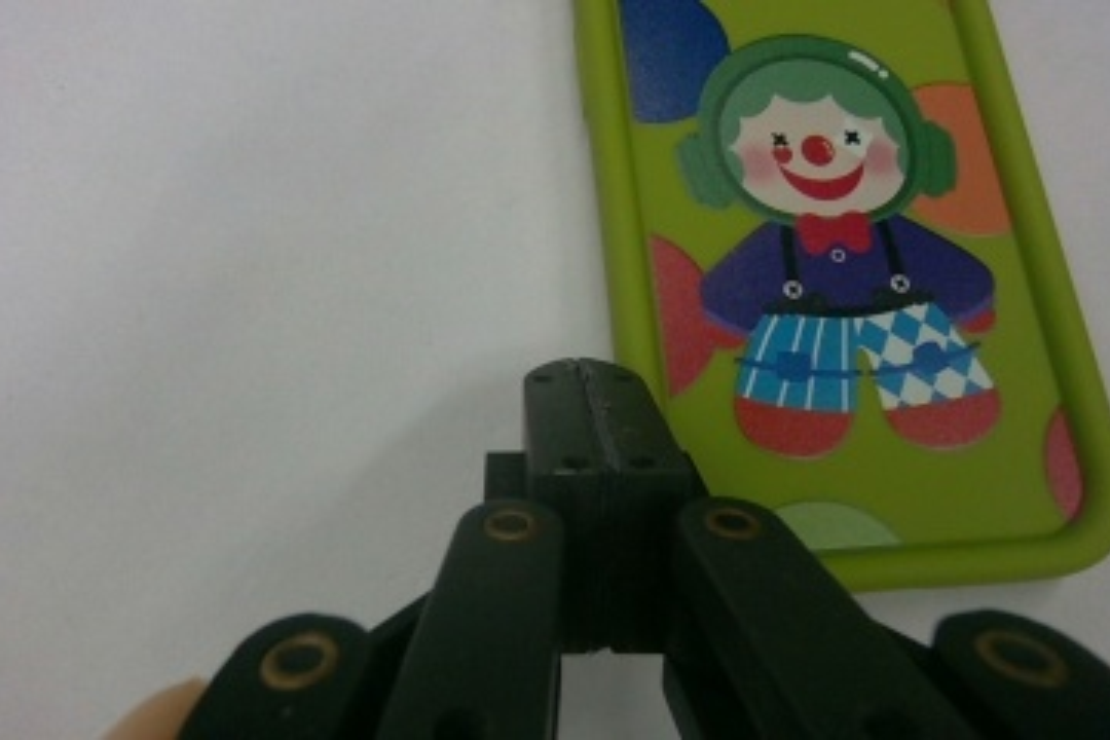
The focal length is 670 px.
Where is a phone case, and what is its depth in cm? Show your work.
Pixel: (849, 328)
Endpoints: (610, 314), (1063, 256)
Size in the image = √((1063 − 610)² + (314 − 256)²) = 457 px
Physical size ≈ 8.4 cm
Distance from the camera = focal length × physical size / size in the image = 670 × 8.4 / 457 = 12.3 cm
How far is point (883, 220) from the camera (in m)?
0.124
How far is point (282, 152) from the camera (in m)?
0.131
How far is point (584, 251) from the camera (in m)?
0.128
